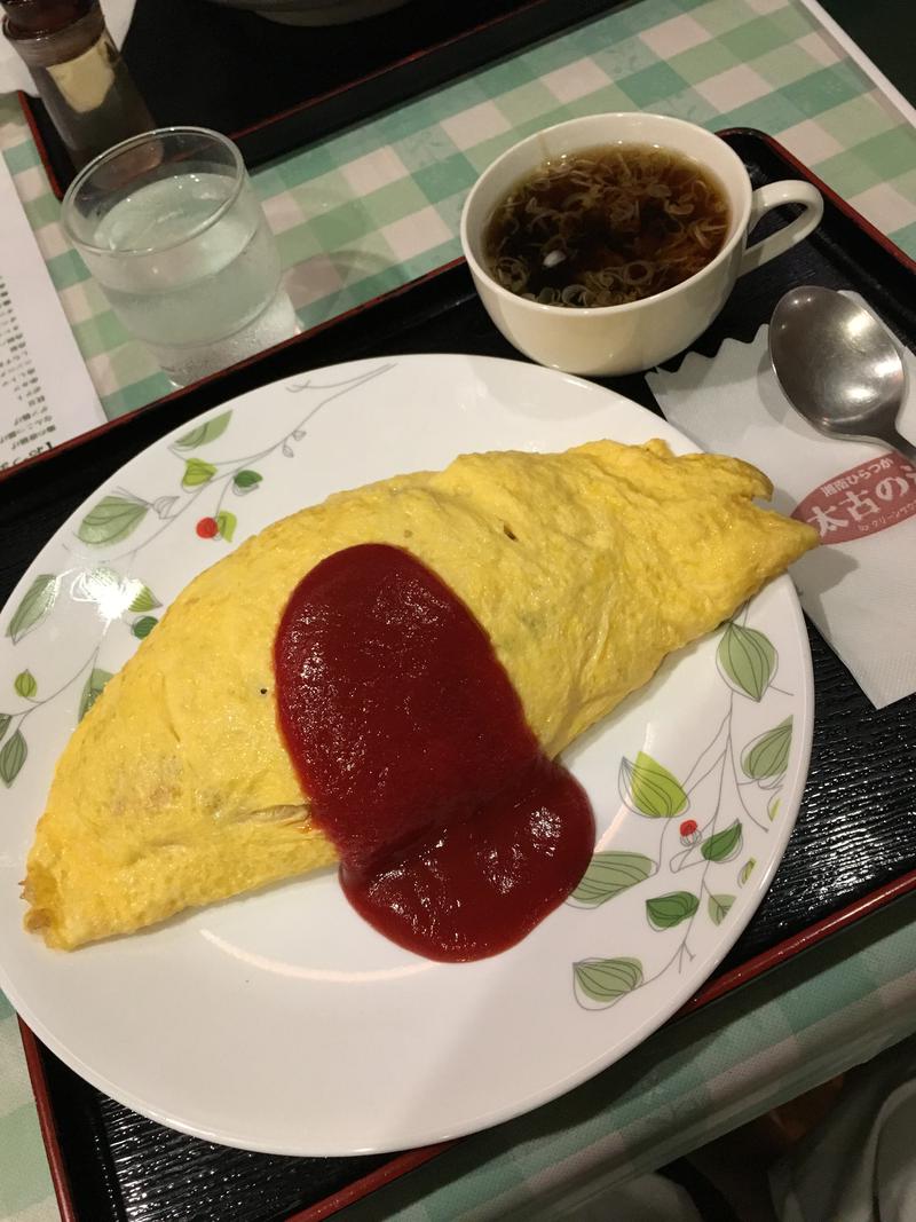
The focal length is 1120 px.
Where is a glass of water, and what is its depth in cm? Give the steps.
Pixel: (182, 250)
Endpoints: (121, 144), (243, 357)
Apparent size = sqrt((243 - 121)^2 + (357 - 144)^2) = 245 px
Actual size ≈ 9.4 cm
Depth = focal length * actual size / apparent size = 1120 * 9.4 / 245 = 43.0 cm
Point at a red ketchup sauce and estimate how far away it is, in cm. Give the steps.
Pixel: (424, 761)
Endpoints: (329, 559), (512, 944)
Apparent size = sqrt((512 - 329)^2 + (944 - 559)^2) = 426 px
Actual size ≈ 11.5 cm
Depth = focal length * actual size / apparent size = 1120 * 11.5 / 426 = 30.2 cm
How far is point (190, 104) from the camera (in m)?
0.507
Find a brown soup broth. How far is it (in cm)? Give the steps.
Pixel: (606, 225)
Endpoints: (483, 250), (726, 200)
Apparent size = sqrt((726 - 483)^2 + (250 - 200)^2) = 248 px
Actual size ≈ 8.4 cm
Depth = focal length * actual size / apparent size = 1120 * 8.4 / 248 = 37.9 cm
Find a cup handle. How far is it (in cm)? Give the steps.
Pixel: (789, 230)
Endpoints: (740, 275), (807, 182)
Apparent size = sqrt((807 - 740)^2 + (275 - 182)^2) = 115 px
Actual size ≈ 3.7 cm
Depth = focal length * actual size / apparent size = 1120 * 3.7 / 115 = 36.0 cm
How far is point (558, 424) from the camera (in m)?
0.365
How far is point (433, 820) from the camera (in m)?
0.306
